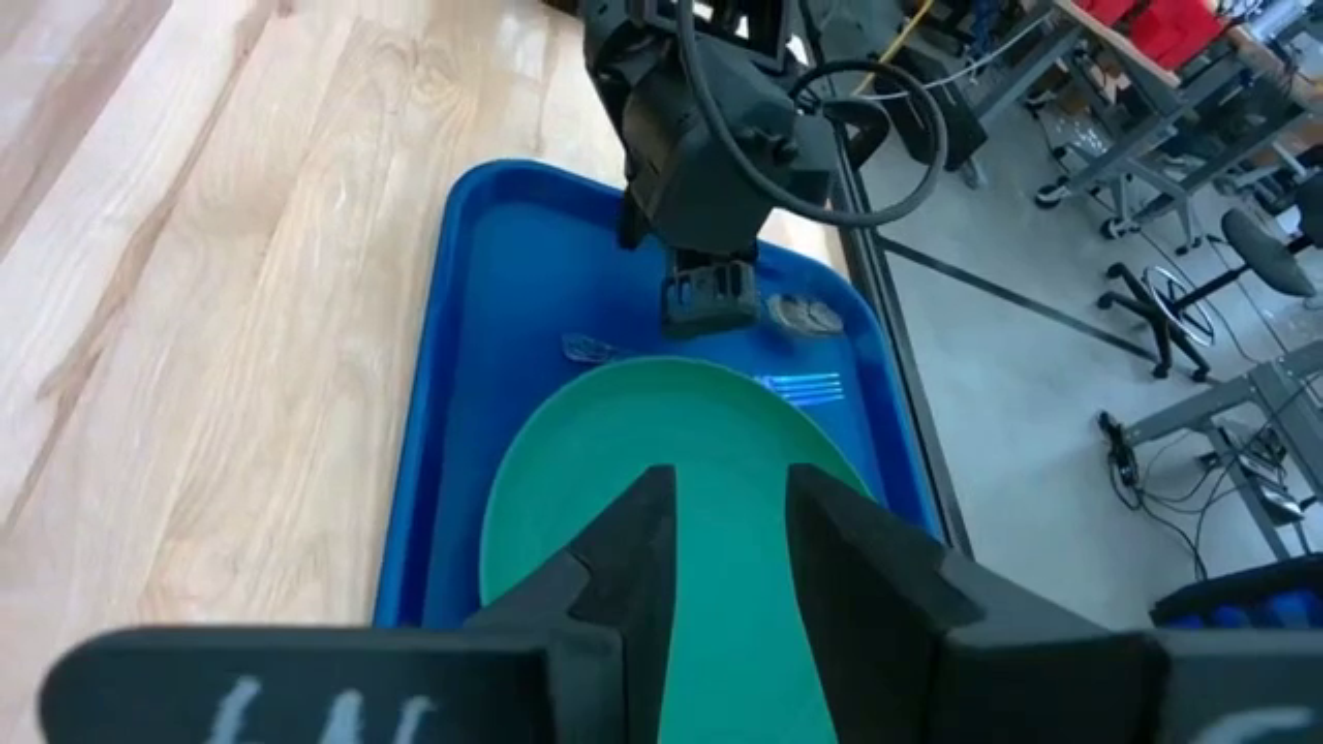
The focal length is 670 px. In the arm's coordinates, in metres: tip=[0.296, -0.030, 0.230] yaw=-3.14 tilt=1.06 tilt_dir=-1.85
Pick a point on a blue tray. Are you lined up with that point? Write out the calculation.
Blue tray: at (431, 432)
Going straight down, the gripper lands at: (435, 719)
Error right in the image: about -0.031 m
Error up in the image: about 0.124 m
Image right, in the arm's axes = (cos(yaw), sin(yaw)) = (cos(-3.14), sin(-3.14)) = (-1.000, -0.002)
Image up, in the arm's axes = (-sin(yaw), cos(yaw)) = (0.002, -1.000)
Move = error right * image right + error up * image up = -0.031 * (-1.000, -0.002) + 0.124 * (0.002, -1.000) = (0.031, -0.124) m
New position = tip + move = (0.296, -0.030) + (0.031, -0.124) = (0.327, -0.154) m
Length of the move = sqrt(0.031^2 + (-0.124)^2) = 0.128 m
Lined up (within 0.02 m)? 0.128 >= 0.02, so no
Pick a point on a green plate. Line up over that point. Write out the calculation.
Green plate: at (619, 447)
Going straight down, the gripper lands at: (435, 719)
Error right in the image: about 0.073 m
Error up in the image: about 0.147 m
Image right, in the arm's axes = (cos(yaw), sin(yaw)) = (cos(-3.14), sin(-3.14)) = (-1.000, -0.002)
Image up, in the arm's axes = (-sin(yaw), cos(yaw)) = (0.002, -1.000)
Move = error right * image right + error up * image up = 0.073 * (-1.000, -0.002) + 0.147 * (0.002, -1.000) = (-0.073, -0.147) m
New position = tip + move = (0.296, -0.030) + (-0.073, -0.147) = (0.223, -0.177) m
Length of the move = sqrt((-0.073)^2 + (-0.147)^2) = 0.164 m
Lined up already (within 0.02 m)? 0.164 >= 0.02, so no
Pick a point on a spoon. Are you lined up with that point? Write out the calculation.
Spoon: at (805, 313)
Going straight down, the gripper lands at: (435, 719)
Error right in the image: about 0.221 m
Error up in the image: about 0.305 m
Image right, in the arm's axes = (cos(yaw), sin(yaw)) = (cos(-3.14), sin(-3.14)) = (-1.000, -0.002)
Image up, in the arm's axes = (-sin(yaw), cos(yaw)) = (0.002, -1.000)
Move = error right * image right + error up * image up = 0.221 * (-1.000, -0.002) + 0.305 * (0.002, -1.000) = (-0.220, -0.305) m
New position = tip + move = (0.296, -0.030) + (-0.220, -0.305) = (0.076, -0.335) m
Length of the move = sqrt((-0.220)^2 + (-0.305)^2) = 0.376 m
Lined up (within 0.02 m)? 0.376 >= 0.02, so no
